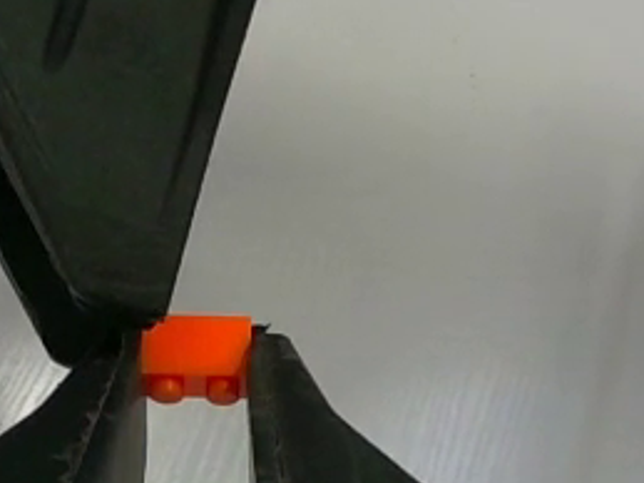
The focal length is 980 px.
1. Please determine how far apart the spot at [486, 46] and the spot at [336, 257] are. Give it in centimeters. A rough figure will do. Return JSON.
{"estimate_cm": 16}
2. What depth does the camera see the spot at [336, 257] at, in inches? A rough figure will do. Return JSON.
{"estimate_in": 16}
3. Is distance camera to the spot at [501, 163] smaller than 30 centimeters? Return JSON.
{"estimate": false}
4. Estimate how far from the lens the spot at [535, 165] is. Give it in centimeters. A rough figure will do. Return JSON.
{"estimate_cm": 47}
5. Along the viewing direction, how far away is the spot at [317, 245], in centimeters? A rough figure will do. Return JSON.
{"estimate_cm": 40}
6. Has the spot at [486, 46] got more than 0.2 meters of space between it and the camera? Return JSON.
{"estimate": true}
